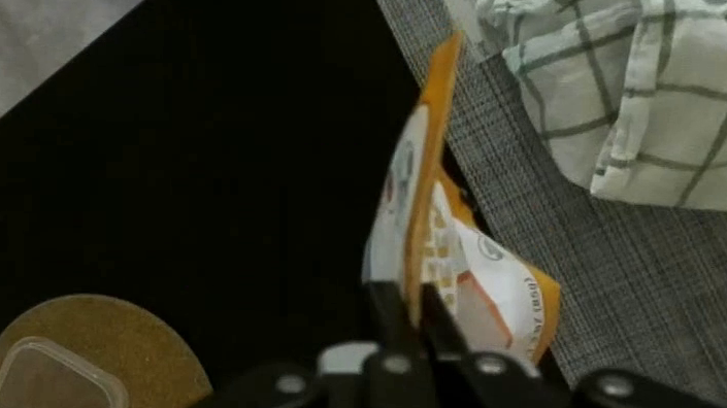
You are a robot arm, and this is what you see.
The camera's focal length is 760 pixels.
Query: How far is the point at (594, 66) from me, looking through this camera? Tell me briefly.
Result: Roughly 38.7 cm from the viewpoint.
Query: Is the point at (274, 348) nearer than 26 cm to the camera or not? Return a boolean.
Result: False
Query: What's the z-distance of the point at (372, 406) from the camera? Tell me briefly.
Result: The depth is 11.1 cm.
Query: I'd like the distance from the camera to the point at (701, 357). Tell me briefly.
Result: The camera is 45.7 cm from the point at (701, 357).
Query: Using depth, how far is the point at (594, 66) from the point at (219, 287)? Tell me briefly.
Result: Close to 26.0 cm.
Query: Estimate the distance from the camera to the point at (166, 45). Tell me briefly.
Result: About 48.6 cm.
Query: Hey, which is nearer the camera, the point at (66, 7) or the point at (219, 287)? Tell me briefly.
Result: Pretty sure it's the point at (219, 287).
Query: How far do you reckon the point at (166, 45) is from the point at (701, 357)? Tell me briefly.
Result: Approximately 37.3 cm.
